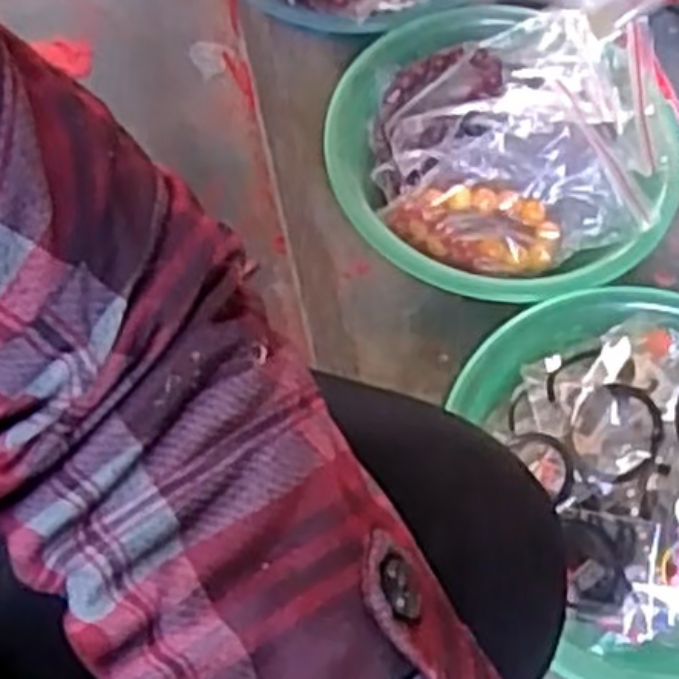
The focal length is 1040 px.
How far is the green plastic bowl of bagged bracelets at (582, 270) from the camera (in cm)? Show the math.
Endpoints: (322, 155), (678, 155)
Physical size ~ 24.9 cm
Apparent size = 678 - 322 = 356 px
Depth = focal length * physical size / apparent size = 1040 * 24.9 / 356 = 72.7 cm
